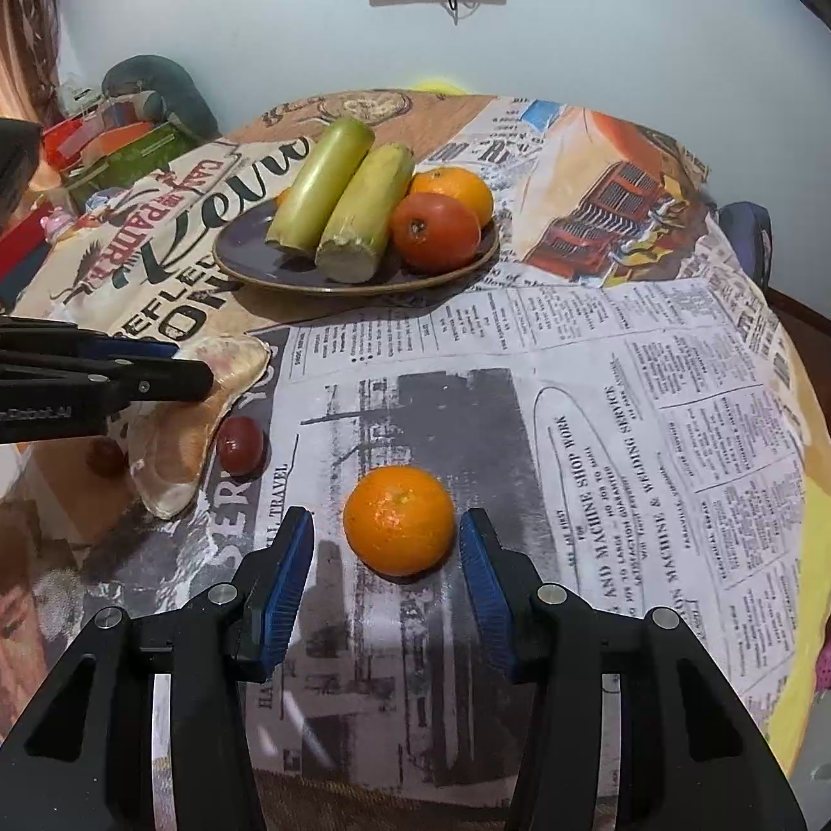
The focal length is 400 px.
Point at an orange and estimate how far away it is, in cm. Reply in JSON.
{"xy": [400, 514], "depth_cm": 12.1}
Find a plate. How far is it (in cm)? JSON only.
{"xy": [243, 255], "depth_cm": 23.6}
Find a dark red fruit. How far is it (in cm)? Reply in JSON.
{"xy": [240, 440], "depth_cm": 14.9}
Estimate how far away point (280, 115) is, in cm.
43.3
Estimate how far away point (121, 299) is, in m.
0.263
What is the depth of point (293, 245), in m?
0.211
